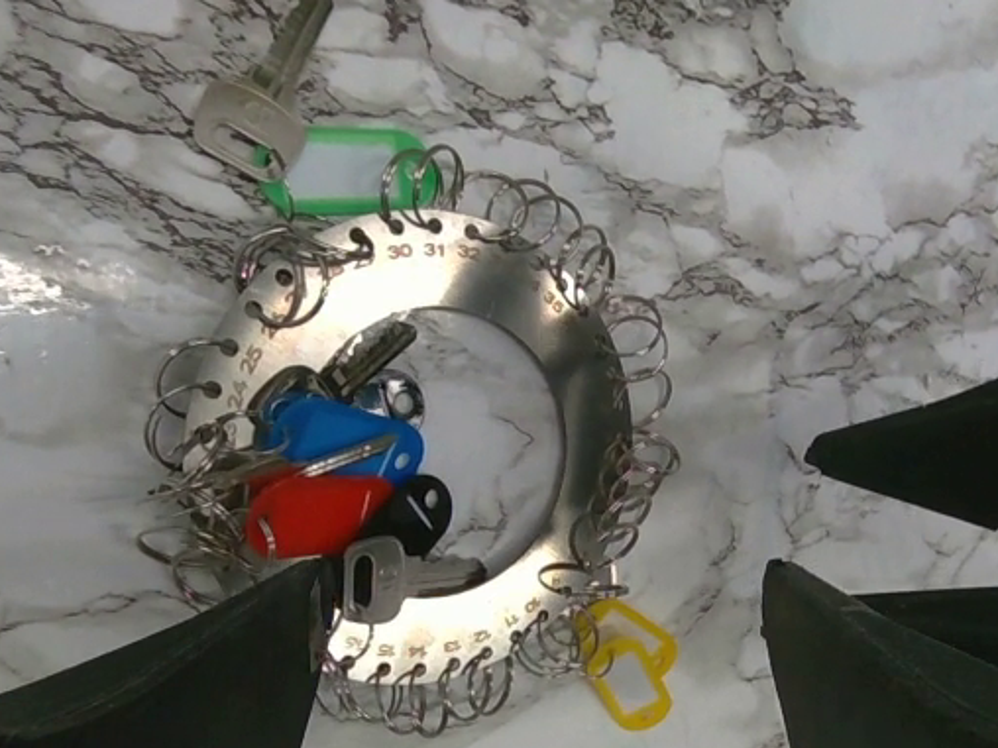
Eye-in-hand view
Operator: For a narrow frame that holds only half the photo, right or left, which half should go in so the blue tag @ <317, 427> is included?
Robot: Left.
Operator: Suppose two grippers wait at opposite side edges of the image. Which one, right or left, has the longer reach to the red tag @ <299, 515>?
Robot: Right.
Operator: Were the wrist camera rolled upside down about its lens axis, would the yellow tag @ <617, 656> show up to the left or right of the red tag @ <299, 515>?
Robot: Left.
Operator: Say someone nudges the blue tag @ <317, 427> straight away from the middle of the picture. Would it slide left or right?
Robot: Left.
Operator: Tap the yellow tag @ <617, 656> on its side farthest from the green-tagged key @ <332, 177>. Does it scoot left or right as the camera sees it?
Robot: Left.
